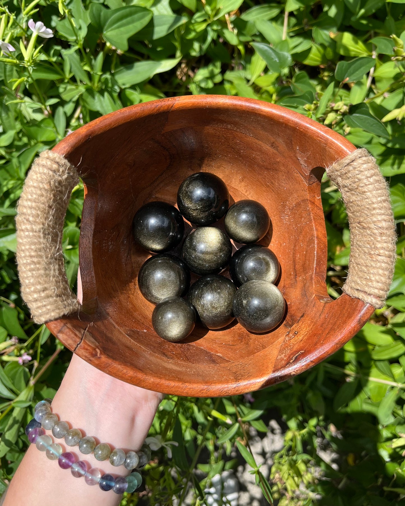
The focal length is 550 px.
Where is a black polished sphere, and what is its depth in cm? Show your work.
Position in the image: (213, 300)
Edges: (208, 275), (219, 328)
Size in the image = √((219 − 208)² + (328 − 275)²) = 54 px
Real size ≈ 3.0 cm
Depth = focal length × real size / size in the image = 550 × 3.0 / 54 = 30.6 cm
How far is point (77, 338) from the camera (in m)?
0.25
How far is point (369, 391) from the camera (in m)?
0.36
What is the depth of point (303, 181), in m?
0.30
